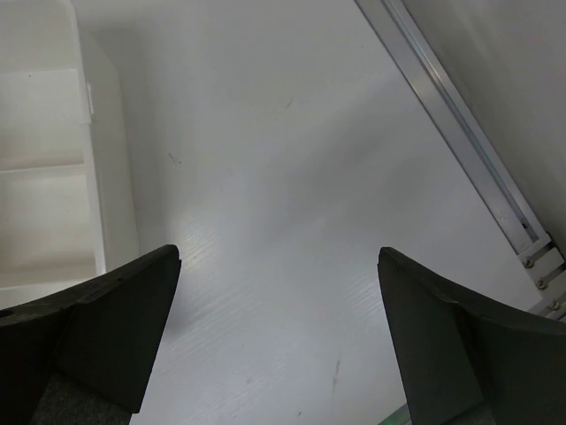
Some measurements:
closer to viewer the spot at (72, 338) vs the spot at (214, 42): spot at (72, 338)
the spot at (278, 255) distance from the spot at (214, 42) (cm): 21.2
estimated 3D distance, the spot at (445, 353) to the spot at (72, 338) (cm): 8.8
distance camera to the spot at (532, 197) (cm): 37.9
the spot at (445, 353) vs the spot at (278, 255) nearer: spot at (445, 353)
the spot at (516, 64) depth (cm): 31.0
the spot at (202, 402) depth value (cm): 33.7
